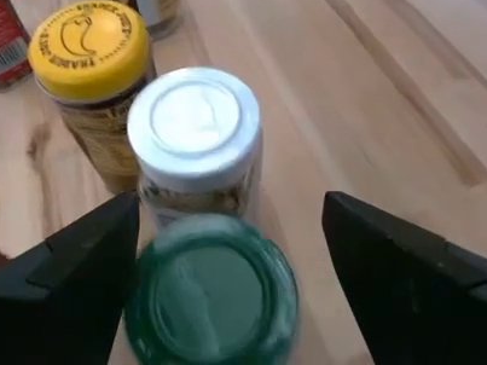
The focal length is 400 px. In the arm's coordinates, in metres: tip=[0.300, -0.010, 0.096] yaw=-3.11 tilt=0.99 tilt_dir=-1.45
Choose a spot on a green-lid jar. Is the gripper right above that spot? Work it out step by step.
Green-lid jar: at (212, 294)
Going straight down, the gripper lands at: (247, 308)
Error right in the picture: about -0.006 m
Error up in the picture: about -0.026 m, after correcting for the viewing angle (in raw pixels, the point is above the landing spot)
Picture right, in the arm's axes = (cos(yaw), sin(yaw)) = (cos(-3.11), sin(-3.11)) = (-1.000, -0.032)
Picture up, in the arm's axes = (-sin(yaw), cos(yaw)) = (0.032, -1.000)
Move = error right * picture right + error up * picture up = -0.006 * (-1.000, -0.032) + (-0.026) * (0.032, -1.000) = (0.005, 0.026) m
New position = tip + move = (0.300, -0.010) + (0.005, 0.026) = (0.305, 0.016) m
Length of the move = sqrt(0.005^2 + 0.026^2) = 0.026 m
Lined up (within 0.02 m)? 0.026 >= 0.02, so no
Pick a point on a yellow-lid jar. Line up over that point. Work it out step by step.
Yellow-lid jar: at (88, 64)
Going straight down, the gripper lands at: (247, 308)
Error right in the picture: about -0.052 m
Error up in the picture: about 0.063 m
Picture right, in the arm's axes = (cos(yaw), sin(yaw)) = (cos(-3.11), sin(-3.11)) = (-1.000, -0.032)
Picture up, in the arm's axes = (-sin(yaw), cos(yaw)) = (0.032, -1.000)
Move = error right * picture right + error up * picture up = -0.052 * (-1.000, -0.032) + 0.063 * (0.032, -1.000) = (0.054, -0.061) m
New position = tip + move = (0.300, -0.010) + (0.054, -0.061) = (0.354, -0.071) m
Length of the move = sqrt(0.054^2 + (-0.061)^2) = 0.081 m
Already lined up (within 0.02 m)? 0.081 >= 0.02, so no
